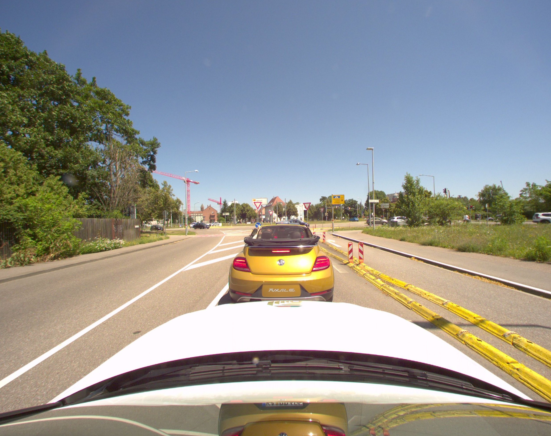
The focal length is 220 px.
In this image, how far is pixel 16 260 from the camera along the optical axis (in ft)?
30.6

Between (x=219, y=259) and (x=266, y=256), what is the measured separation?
590 cm

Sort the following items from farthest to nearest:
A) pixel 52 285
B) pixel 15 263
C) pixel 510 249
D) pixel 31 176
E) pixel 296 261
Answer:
pixel 31 176 > pixel 15 263 > pixel 510 249 > pixel 52 285 > pixel 296 261

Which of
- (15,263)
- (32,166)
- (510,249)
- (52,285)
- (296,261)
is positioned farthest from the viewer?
(32,166)

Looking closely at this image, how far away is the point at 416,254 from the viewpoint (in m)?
8.19

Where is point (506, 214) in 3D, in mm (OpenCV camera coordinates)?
(25079, -439, 22556)

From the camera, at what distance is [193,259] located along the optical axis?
9459mm

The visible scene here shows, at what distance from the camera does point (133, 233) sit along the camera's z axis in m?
17.9

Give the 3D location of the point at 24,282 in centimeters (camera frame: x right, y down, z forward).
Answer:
(-748, 189, 665)

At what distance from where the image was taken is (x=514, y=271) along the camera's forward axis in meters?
5.21

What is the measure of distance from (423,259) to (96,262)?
1369 centimetres

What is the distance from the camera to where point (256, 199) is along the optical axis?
25.7m

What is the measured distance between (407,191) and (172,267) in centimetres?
2446

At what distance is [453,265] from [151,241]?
66.7 ft

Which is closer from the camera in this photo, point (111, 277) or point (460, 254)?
point (111, 277)

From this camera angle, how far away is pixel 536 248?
243 inches

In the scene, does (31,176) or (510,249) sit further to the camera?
(31,176)

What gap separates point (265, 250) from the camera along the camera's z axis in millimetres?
3581

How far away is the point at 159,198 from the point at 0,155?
27.1 m

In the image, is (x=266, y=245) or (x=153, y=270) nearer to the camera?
(x=266, y=245)

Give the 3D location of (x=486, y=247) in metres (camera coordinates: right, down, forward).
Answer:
(8.35, 1.14, 8.25)

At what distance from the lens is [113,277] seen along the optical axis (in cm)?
667

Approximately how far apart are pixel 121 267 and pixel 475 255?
1296 cm
